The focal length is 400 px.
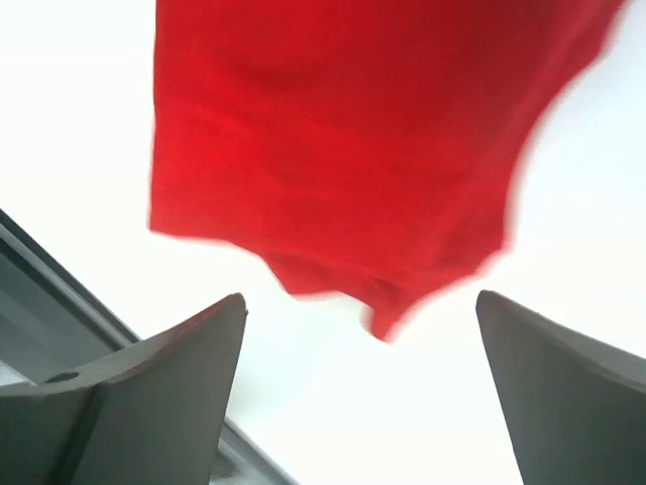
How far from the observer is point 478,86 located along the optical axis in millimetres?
208

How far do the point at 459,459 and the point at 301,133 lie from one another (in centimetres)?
44.3

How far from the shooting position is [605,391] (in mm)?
70

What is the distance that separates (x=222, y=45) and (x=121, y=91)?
0.082 m

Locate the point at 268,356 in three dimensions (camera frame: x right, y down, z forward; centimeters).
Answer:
(-5.3, 10.4, 37.7)

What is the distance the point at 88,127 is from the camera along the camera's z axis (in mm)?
254

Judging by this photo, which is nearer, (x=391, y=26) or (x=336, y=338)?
(x=391, y=26)

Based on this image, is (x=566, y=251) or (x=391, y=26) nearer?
(x=391, y=26)

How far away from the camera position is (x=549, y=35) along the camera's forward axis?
192 millimetres

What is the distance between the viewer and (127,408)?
74mm

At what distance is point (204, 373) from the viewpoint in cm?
10.9

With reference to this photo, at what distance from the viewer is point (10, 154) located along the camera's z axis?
26.7cm

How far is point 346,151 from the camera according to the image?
23.6 centimetres

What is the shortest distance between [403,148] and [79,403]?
207mm

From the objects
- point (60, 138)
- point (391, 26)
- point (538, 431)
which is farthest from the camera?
point (60, 138)

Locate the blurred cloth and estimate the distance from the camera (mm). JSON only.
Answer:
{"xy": [333, 152], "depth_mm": 237}

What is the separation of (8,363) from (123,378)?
45.8 centimetres

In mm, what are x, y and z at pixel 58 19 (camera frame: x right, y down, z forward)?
(-149, -127, 218)
